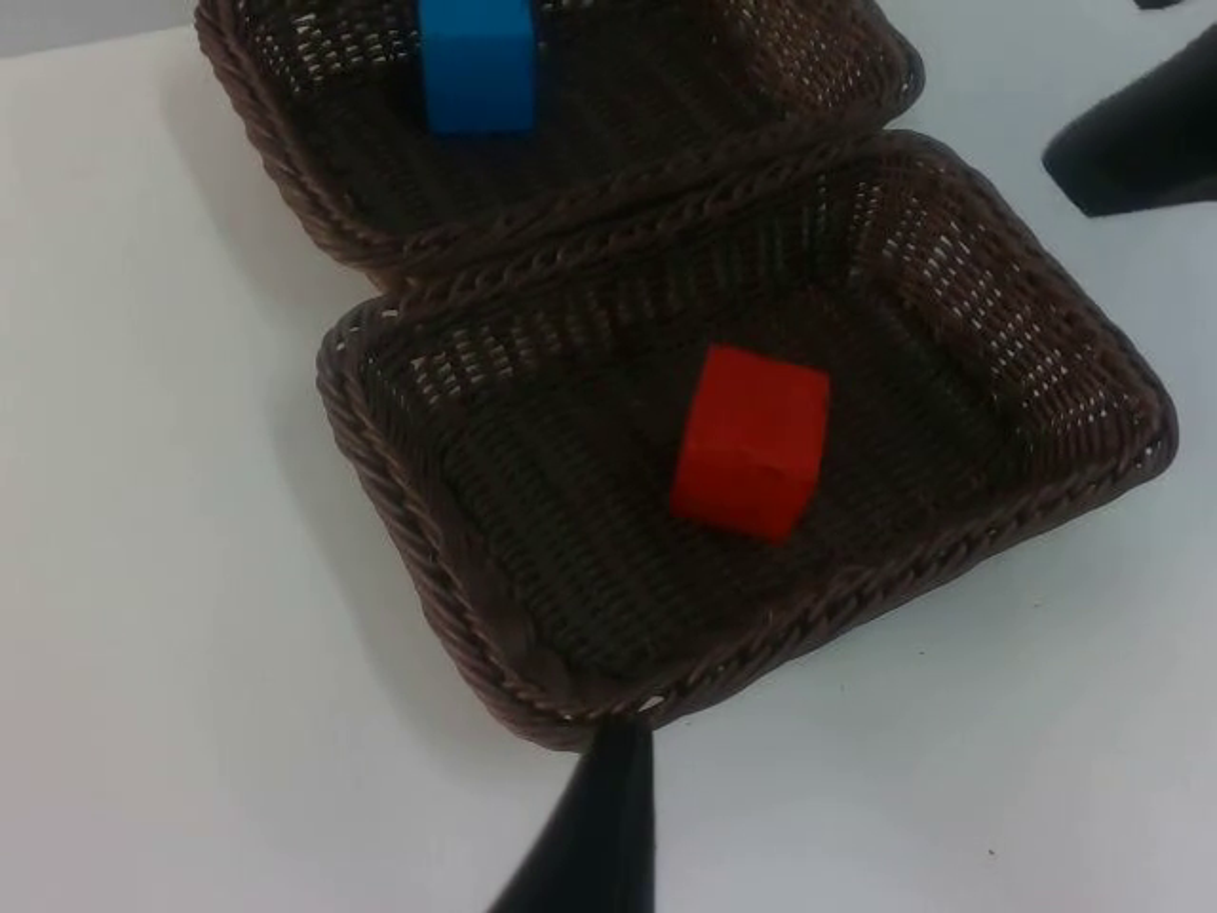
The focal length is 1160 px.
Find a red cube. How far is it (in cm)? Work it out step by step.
Position in the image: (752, 444)
Opposite edges: (730, 532), (776, 359)
Size in pixels = √((776 - 730)² + (532 - 359)²) = 179 px
Actual size ≈ 6.9 cm
Depth = focal length · actual size / size in pixels = 1160 · 6.9 / 179 = 44.7 cm
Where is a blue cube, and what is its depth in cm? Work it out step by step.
Position in the image: (478, 65)
Opposite edges: (423, 68), (535, 68)
Size in pixels = 535 - 423 = 112 px
Actual size ≈ 5.0 cm
Depth = focal length · actual size / size in pixels = 1160 · 5.0 / 112 = 51.8 cm
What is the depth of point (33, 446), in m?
0.467
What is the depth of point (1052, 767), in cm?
43.5
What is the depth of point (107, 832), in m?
0.391
